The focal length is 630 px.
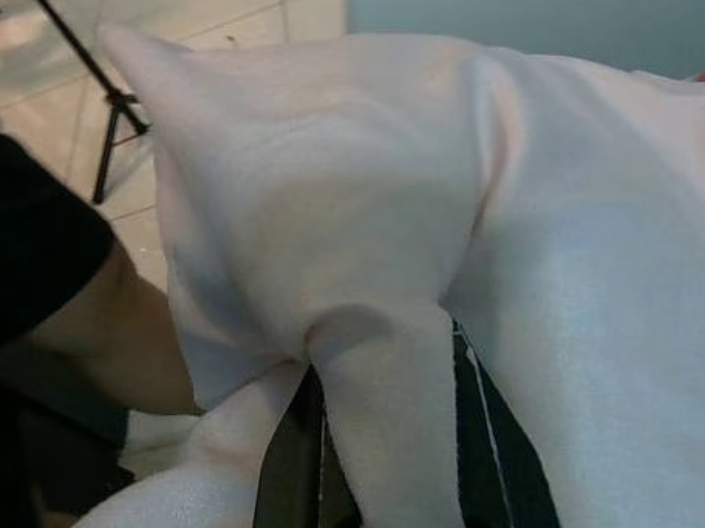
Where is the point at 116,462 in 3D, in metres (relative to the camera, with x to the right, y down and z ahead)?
(-0.334, 0.281, 0.895)

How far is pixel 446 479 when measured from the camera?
0.223 feet

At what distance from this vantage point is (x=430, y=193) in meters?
0.099

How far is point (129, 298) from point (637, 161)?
1.258 feet

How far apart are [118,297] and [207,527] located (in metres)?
0.375

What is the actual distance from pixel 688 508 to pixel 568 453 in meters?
0.017

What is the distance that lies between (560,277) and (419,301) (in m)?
0.043

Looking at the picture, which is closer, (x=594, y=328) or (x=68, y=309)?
(x=594, y=328)

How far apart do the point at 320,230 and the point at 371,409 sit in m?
0.025

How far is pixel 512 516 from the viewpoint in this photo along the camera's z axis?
65 mm

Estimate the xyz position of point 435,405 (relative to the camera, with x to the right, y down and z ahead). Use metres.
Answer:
(0.009, 0.016, 0.070)

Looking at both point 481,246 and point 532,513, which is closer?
point 532,513

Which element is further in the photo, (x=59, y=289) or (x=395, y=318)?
(x=59, y=289)

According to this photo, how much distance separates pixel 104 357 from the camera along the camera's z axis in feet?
1.488

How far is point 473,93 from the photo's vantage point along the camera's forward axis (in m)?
0.134

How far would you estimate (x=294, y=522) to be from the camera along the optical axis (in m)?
0.065

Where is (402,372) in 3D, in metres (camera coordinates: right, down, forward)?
(0.006, 0.012, 0.071)

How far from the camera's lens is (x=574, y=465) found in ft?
0.288

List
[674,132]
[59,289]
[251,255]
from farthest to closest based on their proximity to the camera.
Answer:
[59,289]
[674,132]
[251,255]

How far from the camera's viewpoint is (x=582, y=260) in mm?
112

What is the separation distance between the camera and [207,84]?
0.117m

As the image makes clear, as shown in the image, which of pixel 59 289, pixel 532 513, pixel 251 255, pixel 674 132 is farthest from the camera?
pixel 59 289

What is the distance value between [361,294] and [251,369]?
0.051m
